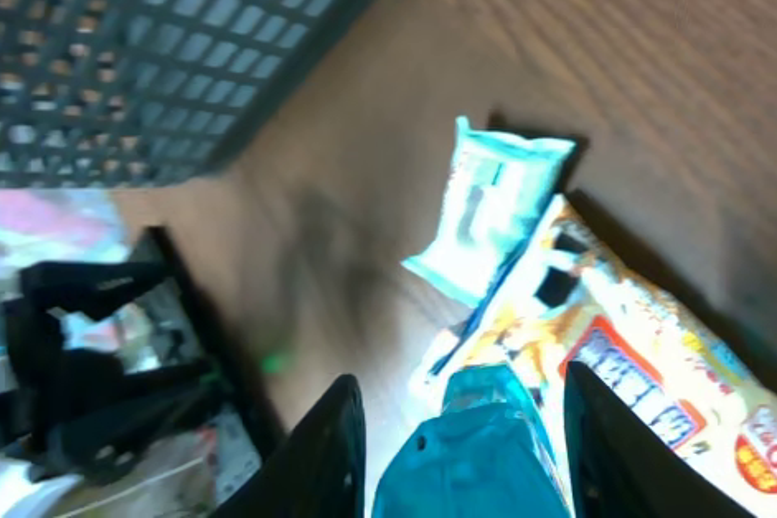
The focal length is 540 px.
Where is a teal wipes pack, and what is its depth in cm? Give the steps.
Location: (507, 165)
Edge pixels: (453, 298), (514, 136)
Apparent size = sqrt((514 - 453)^2 + (298 - 136)^2) = 173 px
Actual size: about 11.8 cm
Distance from the camera = focal length * actual size / apparent size = 540 * 11.8 / 173 = 36.8 cm
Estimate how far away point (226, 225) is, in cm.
54.2
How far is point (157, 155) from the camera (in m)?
0.469
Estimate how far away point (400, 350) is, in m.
0.419
